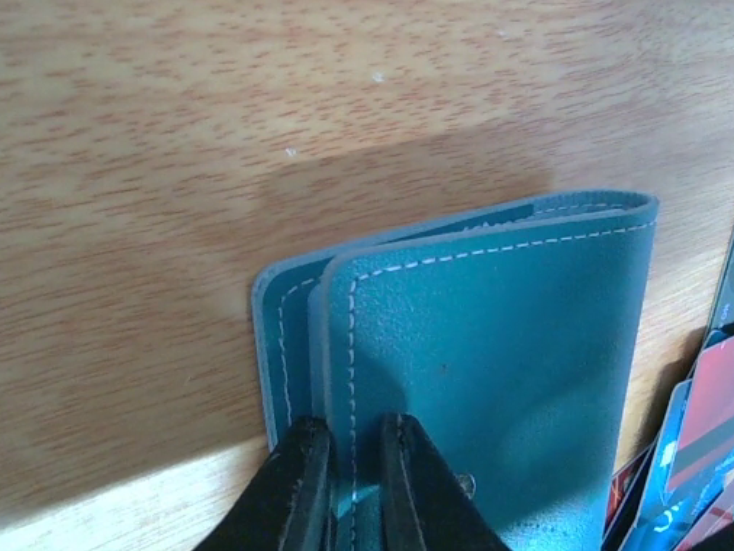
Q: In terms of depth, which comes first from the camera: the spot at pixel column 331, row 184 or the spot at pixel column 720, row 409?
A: That would be the spot at pixel column 331, row 184.
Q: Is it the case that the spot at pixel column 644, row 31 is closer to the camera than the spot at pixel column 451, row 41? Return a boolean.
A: False
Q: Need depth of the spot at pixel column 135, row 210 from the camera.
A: Looks like 0.074 m.
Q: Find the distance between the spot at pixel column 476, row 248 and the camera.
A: Maybe 0.091 m.
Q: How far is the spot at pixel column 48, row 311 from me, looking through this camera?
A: It's 0.072 m away.
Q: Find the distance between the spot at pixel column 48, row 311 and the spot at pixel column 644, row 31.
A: I'd say 0.123 m.
